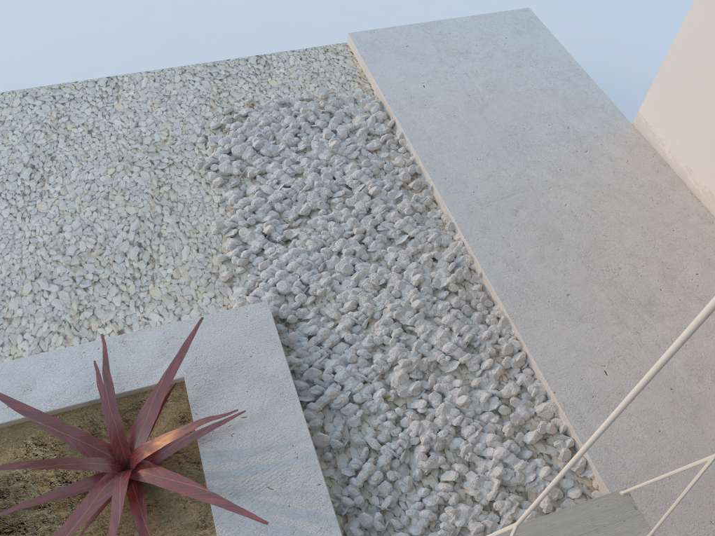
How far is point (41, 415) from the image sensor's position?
1734 mm

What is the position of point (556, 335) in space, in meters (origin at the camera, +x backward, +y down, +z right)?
(-2.22, 0.25, 0.72)

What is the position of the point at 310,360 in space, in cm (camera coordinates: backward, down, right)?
(-213, 32, -16)

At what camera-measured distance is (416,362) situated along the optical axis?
2127mm

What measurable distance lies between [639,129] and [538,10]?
2.43 metres

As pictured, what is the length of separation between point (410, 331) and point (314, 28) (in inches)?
125

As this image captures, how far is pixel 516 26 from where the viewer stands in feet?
11.5

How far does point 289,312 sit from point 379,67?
1.54m

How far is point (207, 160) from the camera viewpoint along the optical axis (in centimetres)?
273

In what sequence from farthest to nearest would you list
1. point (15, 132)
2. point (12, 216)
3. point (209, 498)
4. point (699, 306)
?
point (15, 132)
point (12, 216)
point (699, 306)
point (209, 498)

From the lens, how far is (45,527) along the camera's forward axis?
1.67m

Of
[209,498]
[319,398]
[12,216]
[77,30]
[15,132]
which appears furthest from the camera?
[77,30]

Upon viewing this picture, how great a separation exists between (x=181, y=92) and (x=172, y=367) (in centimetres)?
171

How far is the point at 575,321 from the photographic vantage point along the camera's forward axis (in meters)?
2.26

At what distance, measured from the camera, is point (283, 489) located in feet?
5.74

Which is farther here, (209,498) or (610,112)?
(610,112)

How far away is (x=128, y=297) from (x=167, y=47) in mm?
2737

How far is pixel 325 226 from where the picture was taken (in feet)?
8.31

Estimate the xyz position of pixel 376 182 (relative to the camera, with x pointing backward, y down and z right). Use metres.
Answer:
(-2.70, -0.36, 0.08)

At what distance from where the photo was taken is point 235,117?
9.64ft

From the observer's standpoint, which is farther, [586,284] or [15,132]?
[15,132]

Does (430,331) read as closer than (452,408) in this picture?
No

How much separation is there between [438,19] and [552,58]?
1.76 meters
